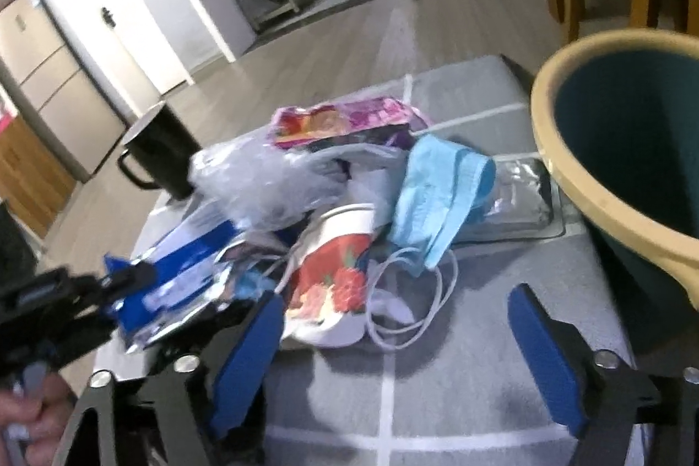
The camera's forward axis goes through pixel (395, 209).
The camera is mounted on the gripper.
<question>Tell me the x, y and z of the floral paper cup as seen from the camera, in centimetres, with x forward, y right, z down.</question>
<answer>[17.7, -3.3, 3.8]</answer>
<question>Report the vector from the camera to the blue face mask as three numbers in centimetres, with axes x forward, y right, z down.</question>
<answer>[19.9, 2.6, -0.7]</answer>
